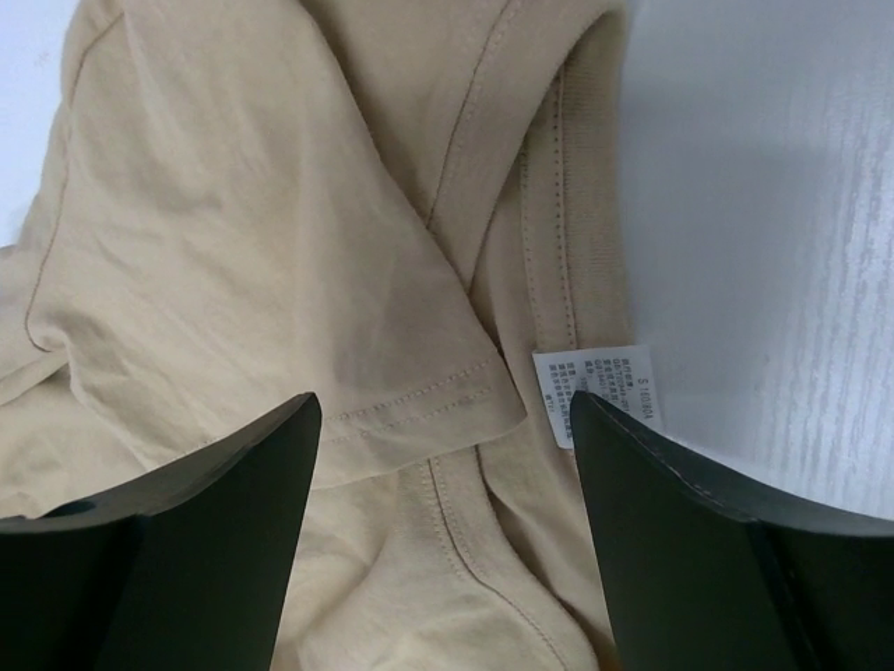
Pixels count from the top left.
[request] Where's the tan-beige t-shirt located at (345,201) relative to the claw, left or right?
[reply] It's left for the tan-beige t-shirt located at (345,201).
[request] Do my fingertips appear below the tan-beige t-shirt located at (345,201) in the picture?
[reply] Yes.
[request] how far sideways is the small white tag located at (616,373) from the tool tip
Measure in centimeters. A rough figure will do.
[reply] From here, 5 centimeters right.
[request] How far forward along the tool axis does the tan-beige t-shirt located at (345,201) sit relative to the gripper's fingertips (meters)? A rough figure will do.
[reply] I'd say 0.04 meters.
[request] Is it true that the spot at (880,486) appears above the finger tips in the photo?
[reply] No.
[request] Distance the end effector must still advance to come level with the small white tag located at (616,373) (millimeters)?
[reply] About 5 millimeters, forward only.
